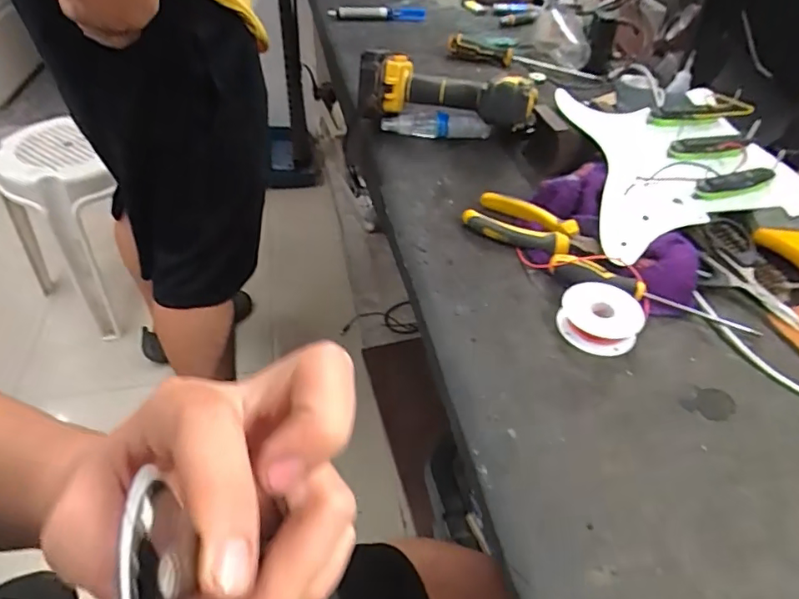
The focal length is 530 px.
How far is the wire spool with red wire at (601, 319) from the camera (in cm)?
43.5
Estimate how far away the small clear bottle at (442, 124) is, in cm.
66.9
